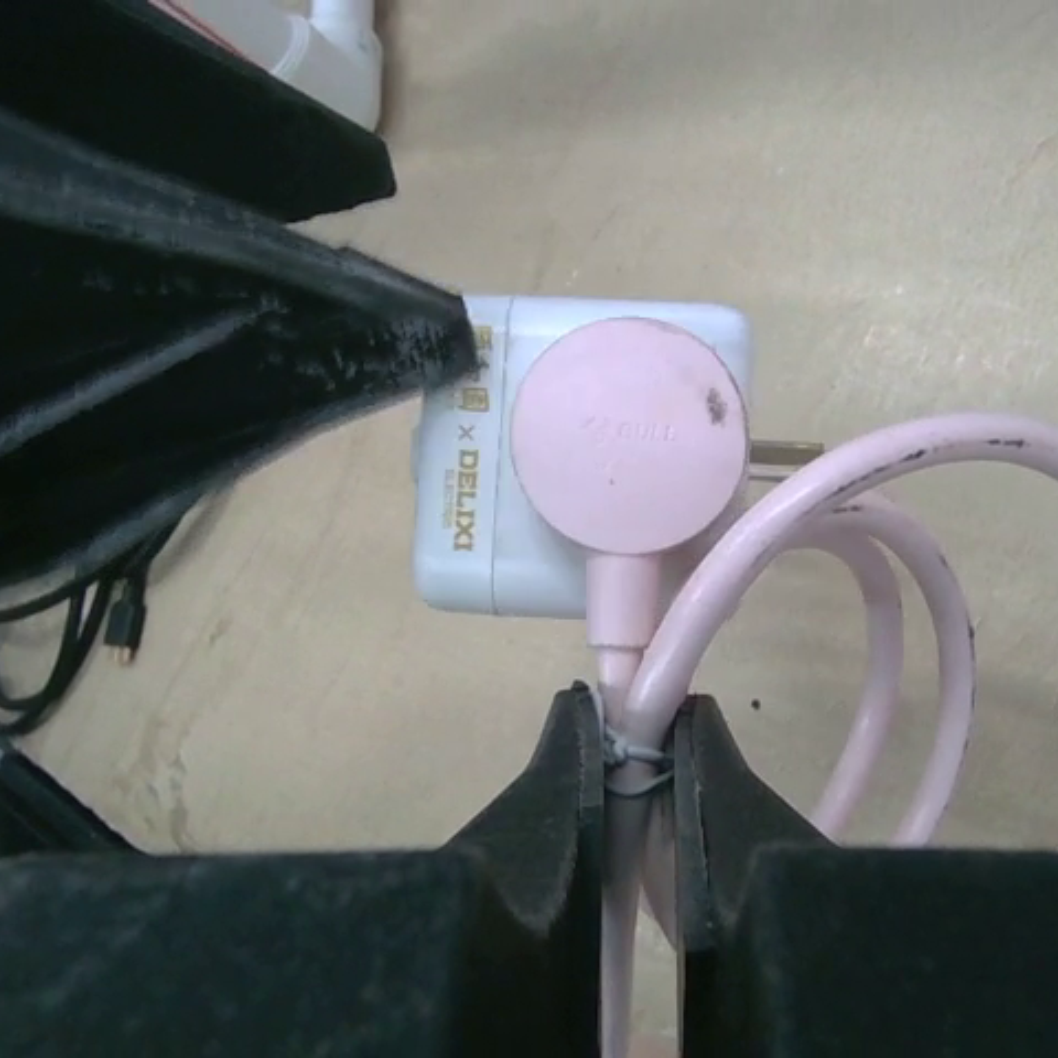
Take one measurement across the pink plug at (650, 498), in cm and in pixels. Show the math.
True size ≈ 2.9 cm
Opposite edges: (563, 534), (745, 461)
Size in pixels = √((745 − 563)² + (534 − 461)²) = 196 px
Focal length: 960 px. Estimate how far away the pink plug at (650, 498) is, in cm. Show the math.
Distance from the camera = focal length × true size / size in pixels = 960 × 2.9 / 196 = 14.2 cm
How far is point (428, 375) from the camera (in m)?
0.151
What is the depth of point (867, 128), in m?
0.279
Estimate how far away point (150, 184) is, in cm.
11.8
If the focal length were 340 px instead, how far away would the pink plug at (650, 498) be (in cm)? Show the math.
Distance from the camera = focal length × true size / size in pixels = 340 × 2.9 / 196 = 5.0 cm
